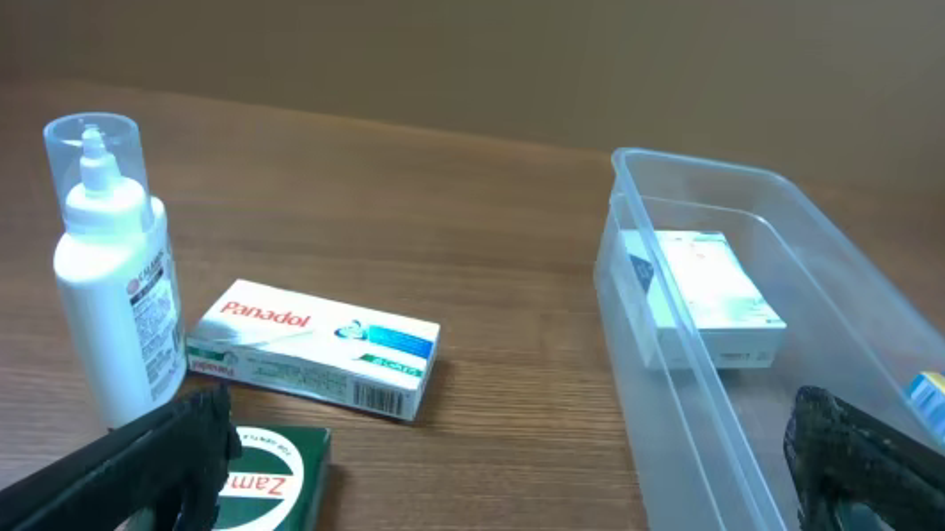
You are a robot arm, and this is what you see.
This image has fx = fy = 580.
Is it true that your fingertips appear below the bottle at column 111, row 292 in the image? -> yes
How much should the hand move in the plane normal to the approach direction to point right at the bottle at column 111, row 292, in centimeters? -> left 15.6 / down 5.3
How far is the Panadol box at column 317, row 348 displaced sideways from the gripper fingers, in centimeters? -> left 9.7
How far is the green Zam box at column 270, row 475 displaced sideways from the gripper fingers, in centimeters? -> left 9.6
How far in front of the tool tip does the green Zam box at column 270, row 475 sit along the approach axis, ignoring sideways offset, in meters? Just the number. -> 0.087
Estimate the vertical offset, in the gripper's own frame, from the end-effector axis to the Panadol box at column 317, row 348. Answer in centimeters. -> down 11.5
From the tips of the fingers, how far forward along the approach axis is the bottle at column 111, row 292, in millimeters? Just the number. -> 115
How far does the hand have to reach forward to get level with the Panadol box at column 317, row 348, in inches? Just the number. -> 6.2
